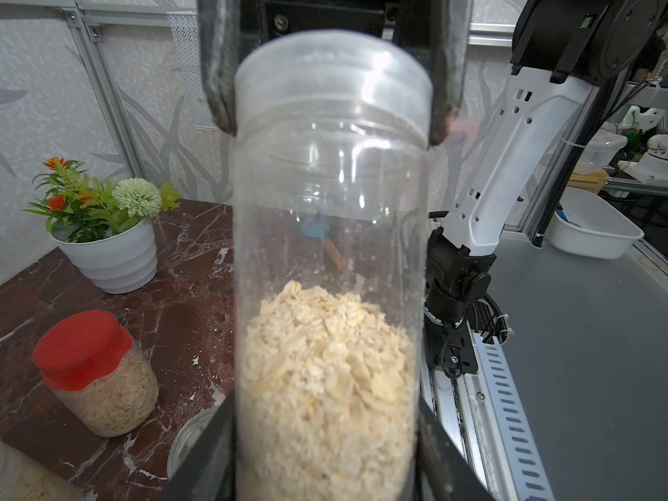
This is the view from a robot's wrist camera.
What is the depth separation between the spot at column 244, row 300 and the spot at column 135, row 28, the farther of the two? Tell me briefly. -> The spot at column 135, row 28 is 516 millimetres farther back.
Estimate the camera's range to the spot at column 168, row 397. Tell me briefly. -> It's about 362 millimetres away.
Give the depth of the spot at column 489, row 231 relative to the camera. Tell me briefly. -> Around 351 millimetres.
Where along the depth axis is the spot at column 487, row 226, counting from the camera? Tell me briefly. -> Looks like 346 millimetres.
